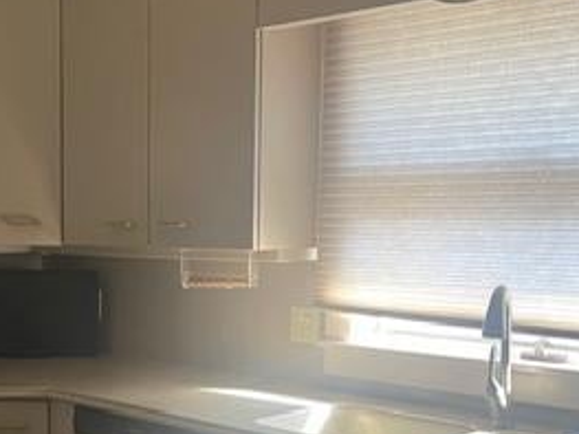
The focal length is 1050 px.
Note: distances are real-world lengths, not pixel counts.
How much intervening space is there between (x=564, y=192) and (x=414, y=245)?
0.44 m

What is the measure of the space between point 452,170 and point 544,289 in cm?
40

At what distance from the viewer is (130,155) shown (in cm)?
325

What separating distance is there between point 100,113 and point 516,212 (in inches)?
52.4

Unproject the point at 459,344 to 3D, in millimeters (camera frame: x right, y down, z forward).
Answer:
(448, 345, 2891)

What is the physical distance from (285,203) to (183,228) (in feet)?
1.00

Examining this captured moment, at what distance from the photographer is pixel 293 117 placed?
10.1ft

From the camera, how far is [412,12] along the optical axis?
2.95m

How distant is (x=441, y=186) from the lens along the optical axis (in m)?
2.91

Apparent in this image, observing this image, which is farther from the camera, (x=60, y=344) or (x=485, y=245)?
(x=60, y=344)

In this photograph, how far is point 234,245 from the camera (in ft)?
9.77

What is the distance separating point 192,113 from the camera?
3081 mm

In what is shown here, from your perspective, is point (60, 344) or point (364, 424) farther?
point (60, 344)

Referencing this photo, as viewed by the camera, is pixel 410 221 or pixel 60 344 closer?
pixel 410 221

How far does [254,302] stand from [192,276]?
0.23m

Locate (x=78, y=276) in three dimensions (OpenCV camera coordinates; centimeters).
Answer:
(-73, 20, 361)

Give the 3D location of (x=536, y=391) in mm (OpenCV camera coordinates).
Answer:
(593, 426, 2645)

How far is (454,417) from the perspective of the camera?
2704 millimetres

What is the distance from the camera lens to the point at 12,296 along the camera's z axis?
139 inches

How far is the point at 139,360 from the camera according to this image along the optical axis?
356 centimetres

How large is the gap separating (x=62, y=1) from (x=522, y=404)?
1912 millimetres
